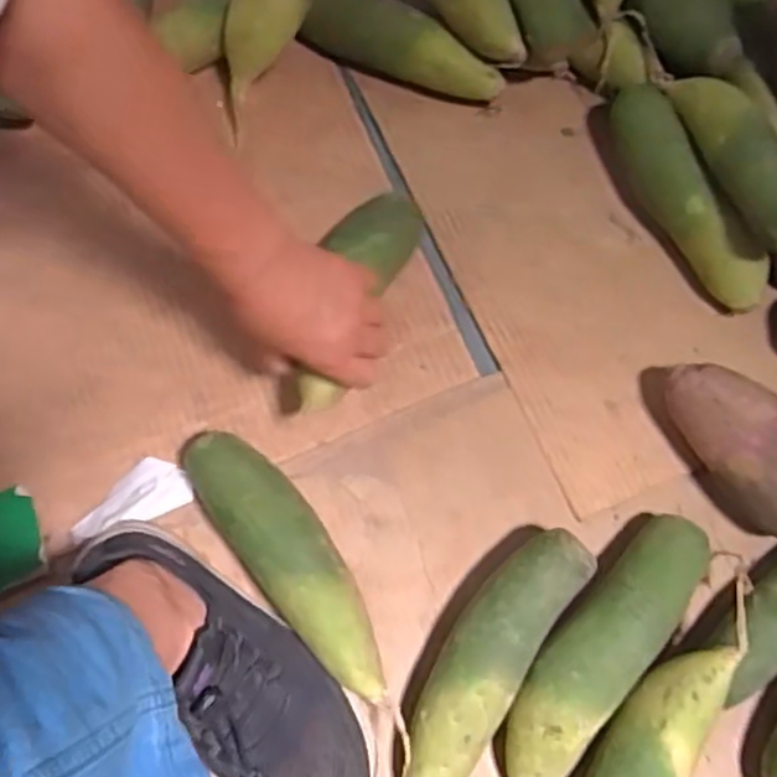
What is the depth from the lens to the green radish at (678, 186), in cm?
67.1
